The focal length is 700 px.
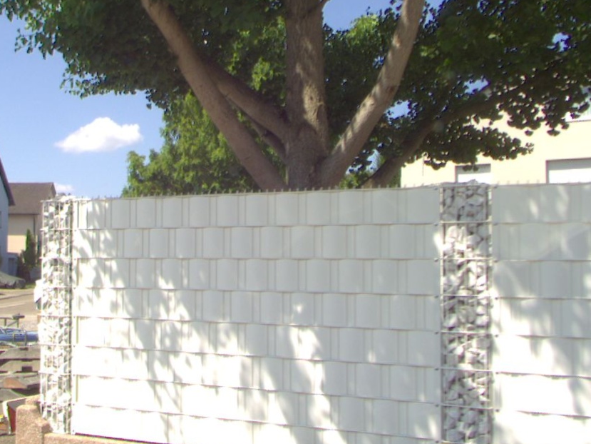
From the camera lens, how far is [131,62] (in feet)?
15.5

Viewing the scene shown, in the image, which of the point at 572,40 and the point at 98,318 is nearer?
the point at 98,318

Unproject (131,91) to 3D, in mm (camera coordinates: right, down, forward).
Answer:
(-1933, -1479, 8080)

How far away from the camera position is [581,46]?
20.2 ft

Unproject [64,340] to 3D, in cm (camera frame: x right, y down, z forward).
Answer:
(-164, 82, 477)

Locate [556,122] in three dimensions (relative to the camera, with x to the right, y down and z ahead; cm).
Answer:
(228, -85, 676)

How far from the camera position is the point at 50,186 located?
71360 millimetres

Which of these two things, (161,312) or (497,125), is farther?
(497,125)

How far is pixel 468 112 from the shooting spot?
268 inches

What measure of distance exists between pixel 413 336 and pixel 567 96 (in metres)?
3.59

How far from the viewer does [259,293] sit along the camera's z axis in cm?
452

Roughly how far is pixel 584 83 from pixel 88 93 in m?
5.03

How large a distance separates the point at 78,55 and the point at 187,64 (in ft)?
2.46

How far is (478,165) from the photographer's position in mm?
7733

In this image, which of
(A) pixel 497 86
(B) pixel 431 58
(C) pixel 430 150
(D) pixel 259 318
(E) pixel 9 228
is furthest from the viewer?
(E) pixel 9 228

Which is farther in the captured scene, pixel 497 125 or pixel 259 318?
pixel 497 125

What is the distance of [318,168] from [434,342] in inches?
80.3

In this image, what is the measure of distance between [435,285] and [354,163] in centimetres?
169

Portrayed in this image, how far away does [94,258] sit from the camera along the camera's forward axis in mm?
4834

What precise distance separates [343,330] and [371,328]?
0.16 meters

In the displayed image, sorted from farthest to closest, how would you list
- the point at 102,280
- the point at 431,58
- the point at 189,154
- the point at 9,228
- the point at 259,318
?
the point at 9,228 → the point at 189,154 → the point at 431,58 → the point at 102,280 → the point at 259,318

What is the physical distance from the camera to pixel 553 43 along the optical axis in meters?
6.30

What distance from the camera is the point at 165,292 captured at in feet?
15.4
